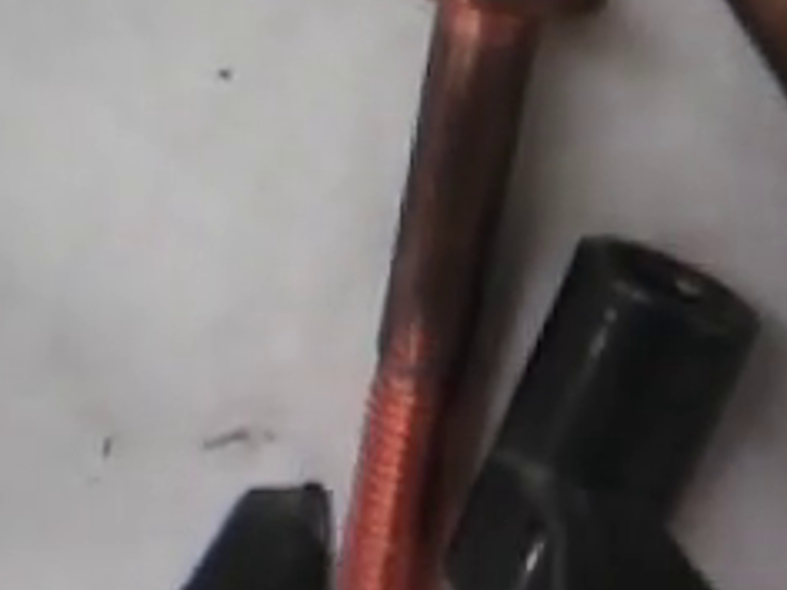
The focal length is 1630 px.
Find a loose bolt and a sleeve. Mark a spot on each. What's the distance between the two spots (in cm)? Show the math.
Loose bolt: pixel (451, 241), depth ≈ 15.2 cm
Sleeve: pixel (615, 401), depth ≈ 14.7 cm
Difference across the image ≈ 2.0 cm
Depth difference = 15.2 - 14.7 = 0.5 cm
Distance = √(difference across the image² + depth difference²) = √(2.0² + 0.5²) = 2.1 cm
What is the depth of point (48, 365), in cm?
17.6
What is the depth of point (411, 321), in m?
0.154
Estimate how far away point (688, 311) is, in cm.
14.7
